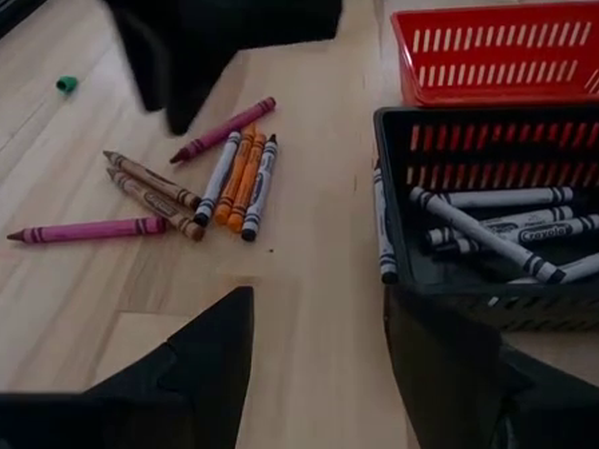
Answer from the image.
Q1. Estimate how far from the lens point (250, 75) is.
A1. 14 inches

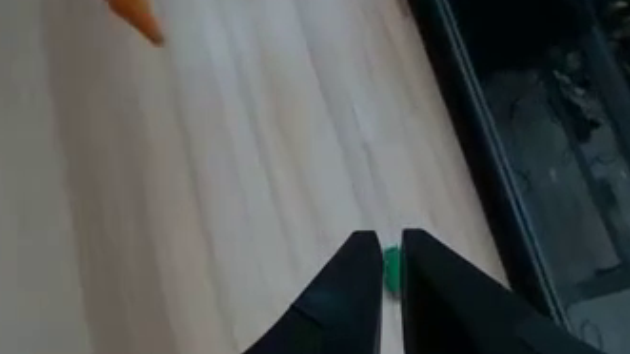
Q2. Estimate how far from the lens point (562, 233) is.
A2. 100 inches

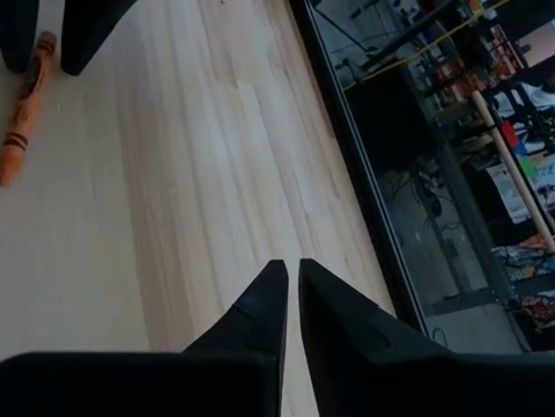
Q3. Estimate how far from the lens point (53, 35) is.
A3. 8 inches

